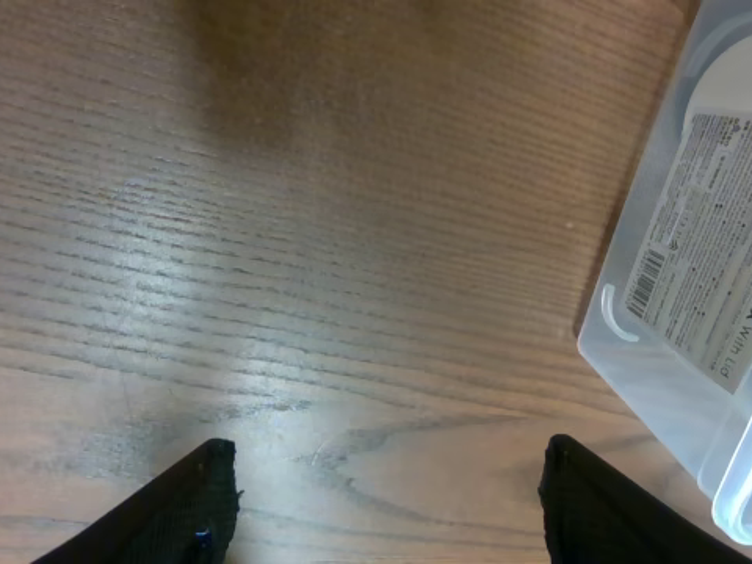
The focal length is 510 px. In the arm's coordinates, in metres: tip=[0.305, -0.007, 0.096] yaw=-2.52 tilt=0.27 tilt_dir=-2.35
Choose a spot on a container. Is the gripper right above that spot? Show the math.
Container: at (727, 336)
Spot straight below the gripper: (306, 262)
Error right in the image ≈ 0.108 m
Error up in the image ≈ 0.000 m
Image right, in the arm's axes = (cos(yaw), sin(yaw)) = (cos(-2.52), sin(-2.52)) = (-0.813, -0.582)
Image up, in the arm's axes = (-sin(yaw), cos(yaw)) = (0.582, -0.813)
Move = error right × image right + error up × image up = 0.108 × (-0.813, -0.582) + 0.000 × (0.582, -0.813) = (-0.088, -0.063) m
Goal = tip + move = (0.305, -0.007) + (-0.088, -0.063) = (0.217, -0.070) m
Distance to move = √((-0.088)² + (-0.063)²) = 0.108 m
Lined up (within 0.02 m)? 0.108 ≥ 0.02, so no
